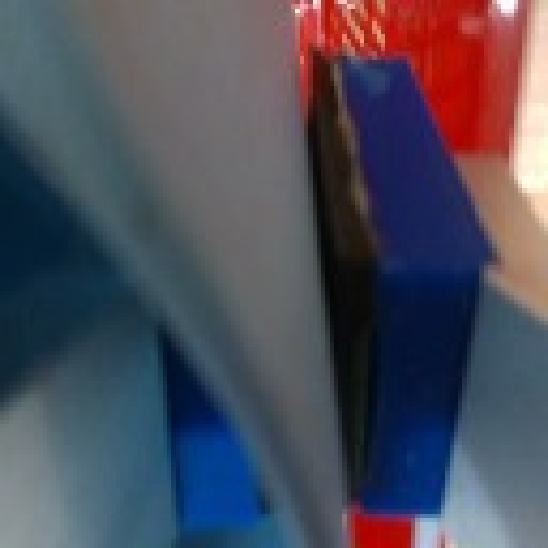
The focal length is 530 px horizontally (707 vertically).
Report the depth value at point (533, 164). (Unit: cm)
29.7
